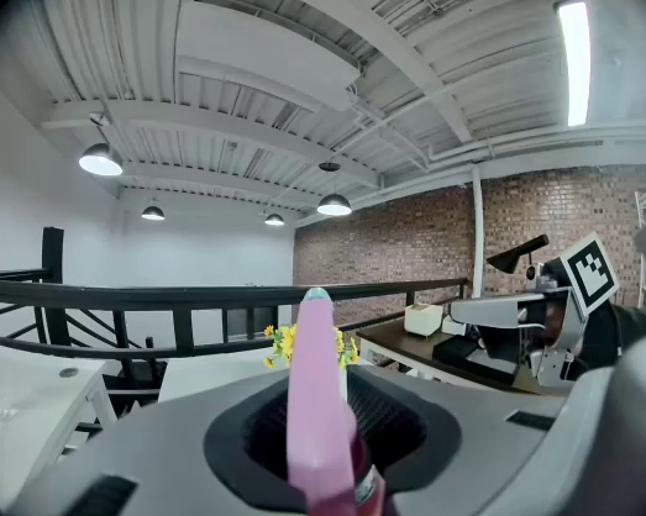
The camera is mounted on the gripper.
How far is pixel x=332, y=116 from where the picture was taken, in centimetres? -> 238.1 centimetres
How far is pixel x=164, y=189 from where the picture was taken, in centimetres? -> 403.4 centimetres
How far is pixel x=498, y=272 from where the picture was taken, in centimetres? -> 218.8 centimetres
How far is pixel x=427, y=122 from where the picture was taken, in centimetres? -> 224.9 centimetres
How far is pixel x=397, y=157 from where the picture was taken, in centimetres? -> 333.7 centimetres
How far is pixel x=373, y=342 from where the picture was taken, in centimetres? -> 83.4 centimetres
